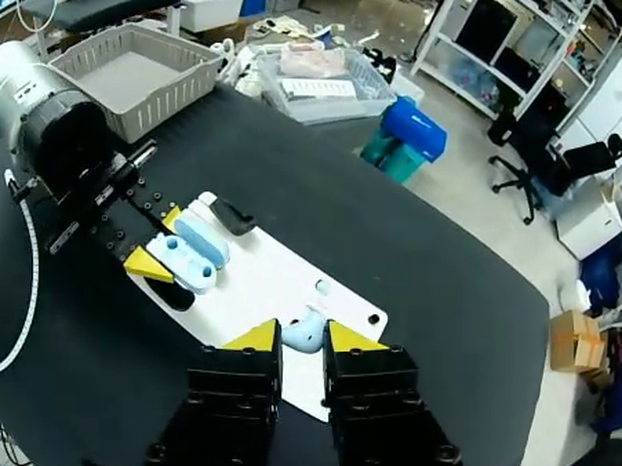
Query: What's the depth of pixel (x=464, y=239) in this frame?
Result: 48 centimeters
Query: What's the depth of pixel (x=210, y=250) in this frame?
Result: 19 centimeters
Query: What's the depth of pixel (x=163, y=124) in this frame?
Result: 44 centimeters
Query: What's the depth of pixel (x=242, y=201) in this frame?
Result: 40 centimeters
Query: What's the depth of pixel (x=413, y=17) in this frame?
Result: 411 centimeters
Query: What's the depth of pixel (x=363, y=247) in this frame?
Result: 42 centimeters
